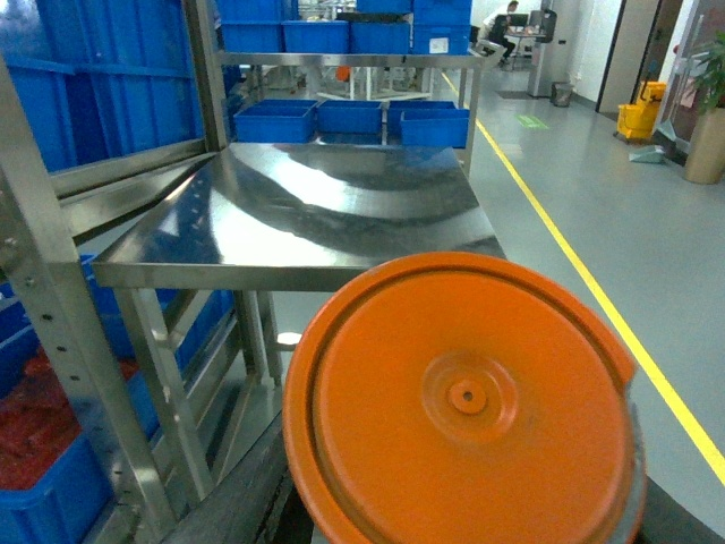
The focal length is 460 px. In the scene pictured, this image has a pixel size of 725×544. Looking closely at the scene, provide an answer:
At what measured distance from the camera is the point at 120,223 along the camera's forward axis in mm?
689

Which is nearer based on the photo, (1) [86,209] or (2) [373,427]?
(2) [373,427]

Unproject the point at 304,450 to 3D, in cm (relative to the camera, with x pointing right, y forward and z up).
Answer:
(-0.9, 6.3, -2.3)

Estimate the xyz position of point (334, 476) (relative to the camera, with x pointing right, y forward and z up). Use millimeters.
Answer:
(-5, 62, -26)

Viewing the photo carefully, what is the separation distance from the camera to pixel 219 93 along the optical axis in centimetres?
102.6

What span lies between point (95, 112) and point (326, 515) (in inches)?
36.16

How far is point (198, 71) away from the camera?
0.99 m

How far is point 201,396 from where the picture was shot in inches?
44.52

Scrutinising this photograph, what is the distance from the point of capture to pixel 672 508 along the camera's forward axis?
67 mm

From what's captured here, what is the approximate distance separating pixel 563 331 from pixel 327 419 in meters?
0.04

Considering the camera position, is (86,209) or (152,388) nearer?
(86,209)

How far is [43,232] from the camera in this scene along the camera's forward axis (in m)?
0.50

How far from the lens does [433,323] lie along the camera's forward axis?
0.07 m

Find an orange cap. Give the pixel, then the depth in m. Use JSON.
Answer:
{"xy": [465, 396], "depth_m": 0.065}

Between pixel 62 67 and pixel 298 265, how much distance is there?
499mm

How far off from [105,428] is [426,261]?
727 mm

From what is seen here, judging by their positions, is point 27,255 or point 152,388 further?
point 152,388

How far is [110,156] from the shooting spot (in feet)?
2.65
